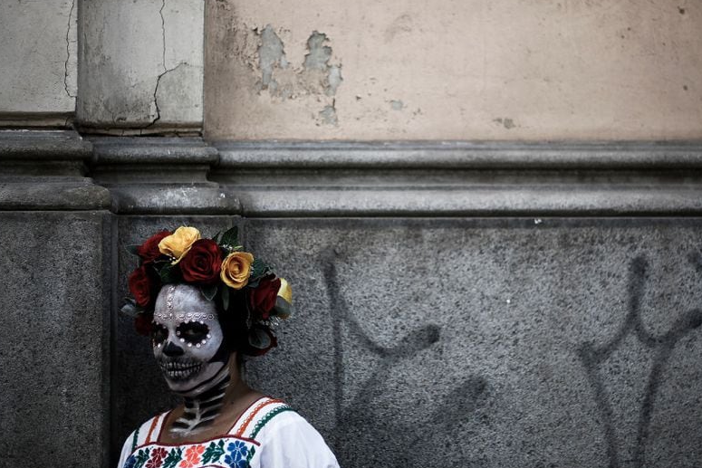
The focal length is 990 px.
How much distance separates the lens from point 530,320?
4234 millimetres

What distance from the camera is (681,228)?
170 inches

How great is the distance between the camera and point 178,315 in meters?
3.34

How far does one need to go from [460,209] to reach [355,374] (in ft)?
2.72

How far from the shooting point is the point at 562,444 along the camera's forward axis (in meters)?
4.20

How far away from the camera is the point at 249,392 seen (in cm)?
348

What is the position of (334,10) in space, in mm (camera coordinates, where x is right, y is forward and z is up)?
(-73, 4426, 996)

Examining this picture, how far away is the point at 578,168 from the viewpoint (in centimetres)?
437

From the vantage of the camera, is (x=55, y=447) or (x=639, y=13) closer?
(x=55, y=447)

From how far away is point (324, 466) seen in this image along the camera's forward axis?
3.23 metres

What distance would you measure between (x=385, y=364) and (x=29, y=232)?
154cm

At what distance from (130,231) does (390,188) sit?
112 centimetres

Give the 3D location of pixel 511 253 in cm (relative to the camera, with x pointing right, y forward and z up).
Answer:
(69, 425, -9)

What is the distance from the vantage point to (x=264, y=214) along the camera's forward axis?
167 inches

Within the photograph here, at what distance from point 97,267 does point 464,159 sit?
5.27 ft

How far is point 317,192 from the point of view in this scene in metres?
4.28

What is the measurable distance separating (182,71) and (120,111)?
1.04ft

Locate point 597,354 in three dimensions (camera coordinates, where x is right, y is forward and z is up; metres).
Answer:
(1.05, 4.23, -0.51)

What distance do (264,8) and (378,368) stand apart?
167 centimetres
